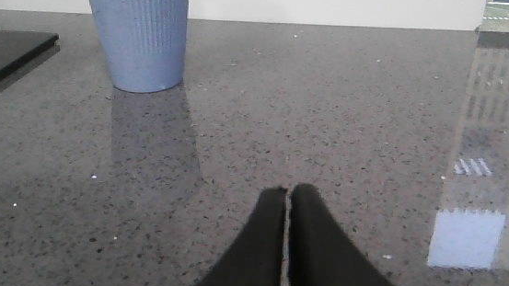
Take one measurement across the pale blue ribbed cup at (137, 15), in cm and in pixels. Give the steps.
Physical span ≈ 6.6 cm
Opposite edges: (94, 14), (186, 17)
Span in the image = √((186 − 94)² + (17 − 14)²) = 92 px
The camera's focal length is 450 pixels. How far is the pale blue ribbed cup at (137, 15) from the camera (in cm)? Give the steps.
Distance from the camera = focal length × physical span / span in the image = 450 × 6.6 / 92 = 32.3 cm
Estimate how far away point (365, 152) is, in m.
0.296
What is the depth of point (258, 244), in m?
0.079
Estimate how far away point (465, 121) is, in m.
0.343
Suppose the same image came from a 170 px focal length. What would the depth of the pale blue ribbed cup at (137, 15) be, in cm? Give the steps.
Distance from the camera = focal length × physical span / span in the image = 170 × 6.6 / 92 = 12.2 cm
